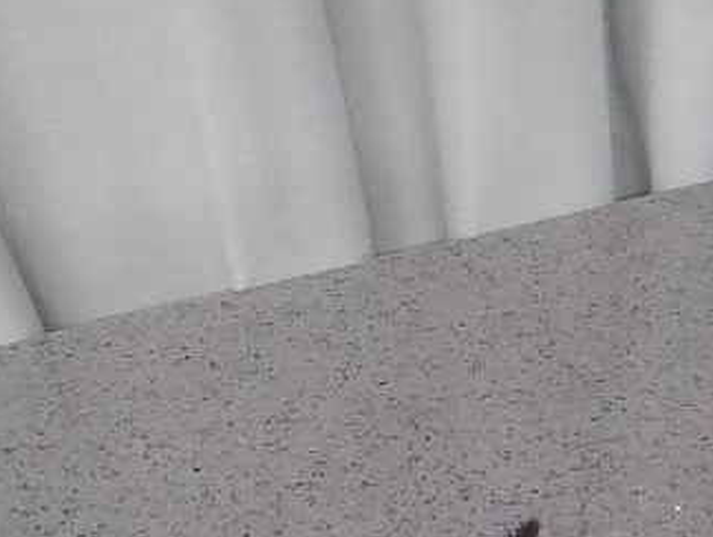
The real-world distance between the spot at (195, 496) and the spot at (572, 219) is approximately 239 mm.
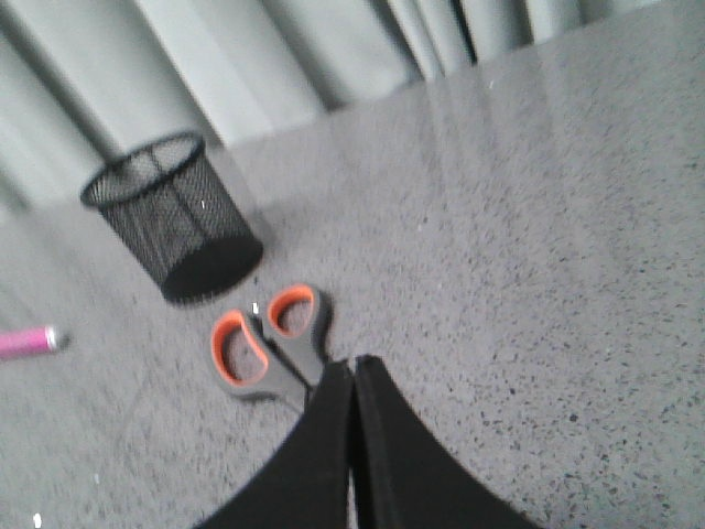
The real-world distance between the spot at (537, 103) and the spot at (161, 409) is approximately 349 mm.
